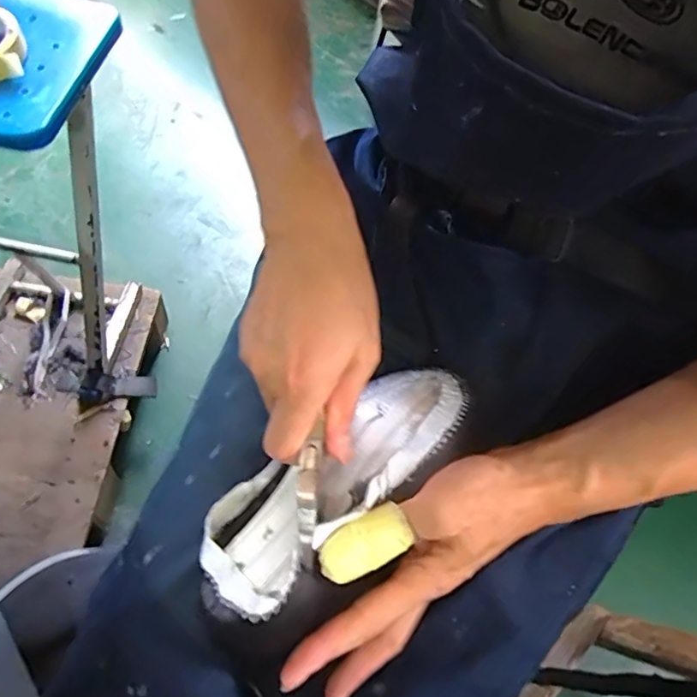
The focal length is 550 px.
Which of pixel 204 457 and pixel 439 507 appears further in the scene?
pixel 204 457

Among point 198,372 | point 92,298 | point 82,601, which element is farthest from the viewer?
point 198,372

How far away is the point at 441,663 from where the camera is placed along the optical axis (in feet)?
1.22

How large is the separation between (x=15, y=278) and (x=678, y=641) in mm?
1142

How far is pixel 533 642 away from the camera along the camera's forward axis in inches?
14.94

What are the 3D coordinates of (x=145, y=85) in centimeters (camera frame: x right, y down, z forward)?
(-55.4, -72.0, 143.8)

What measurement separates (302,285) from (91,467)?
0.67 metres

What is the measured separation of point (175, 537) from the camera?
35.6 cm

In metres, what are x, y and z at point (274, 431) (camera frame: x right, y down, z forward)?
(-0.044, 0.048, 0.325)

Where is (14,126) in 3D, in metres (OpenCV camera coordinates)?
(-0.308, -0.205, 0.479)

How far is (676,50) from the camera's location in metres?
0.24

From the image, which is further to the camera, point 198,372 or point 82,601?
point 198,372

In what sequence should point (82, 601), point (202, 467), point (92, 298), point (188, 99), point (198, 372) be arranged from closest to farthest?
1. point (202, 467)
2. point (82, 601)
3. point (92, 298)
4. point (198, 372)
5. point (188, 99)

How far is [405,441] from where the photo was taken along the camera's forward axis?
0.36 meters

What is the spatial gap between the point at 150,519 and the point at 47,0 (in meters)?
0.61

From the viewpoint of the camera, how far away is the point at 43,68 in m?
0.52

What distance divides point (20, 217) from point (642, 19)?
1267 millimetres

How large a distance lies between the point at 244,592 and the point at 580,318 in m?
0.27

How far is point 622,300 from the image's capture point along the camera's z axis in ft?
1.22

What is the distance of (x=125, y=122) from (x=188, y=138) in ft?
0.54

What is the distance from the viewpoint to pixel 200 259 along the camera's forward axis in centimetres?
119.2

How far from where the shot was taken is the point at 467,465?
1.123 ft

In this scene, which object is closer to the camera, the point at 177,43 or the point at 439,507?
the point at 439,507
